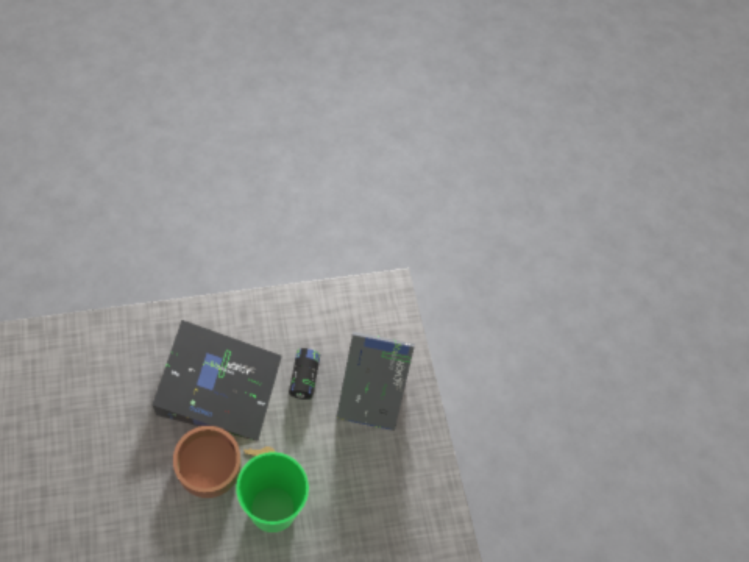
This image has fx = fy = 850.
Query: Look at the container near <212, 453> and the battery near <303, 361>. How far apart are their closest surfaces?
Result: 9.7 centimeters
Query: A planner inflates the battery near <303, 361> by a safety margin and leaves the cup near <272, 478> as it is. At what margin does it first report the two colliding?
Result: 11.6 centimeters
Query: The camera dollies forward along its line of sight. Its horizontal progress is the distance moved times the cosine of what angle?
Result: 62 degrees
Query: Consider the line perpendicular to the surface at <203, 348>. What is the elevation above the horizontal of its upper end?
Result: 73 degrees
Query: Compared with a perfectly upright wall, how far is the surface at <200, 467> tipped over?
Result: 90 degrees
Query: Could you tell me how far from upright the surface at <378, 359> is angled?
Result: 36 degrees
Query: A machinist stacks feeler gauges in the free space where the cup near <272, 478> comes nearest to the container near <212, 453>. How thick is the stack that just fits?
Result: 2.5 centimeters
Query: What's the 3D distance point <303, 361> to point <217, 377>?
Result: 11.6 centimeters
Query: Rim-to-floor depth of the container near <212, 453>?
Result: 2.6 centimeters
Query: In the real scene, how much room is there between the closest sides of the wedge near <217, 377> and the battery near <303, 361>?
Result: 2.3 centimeters
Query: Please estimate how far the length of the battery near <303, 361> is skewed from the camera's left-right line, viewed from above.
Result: 82 degrees
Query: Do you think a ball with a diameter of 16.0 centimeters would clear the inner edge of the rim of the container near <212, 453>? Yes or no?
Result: no
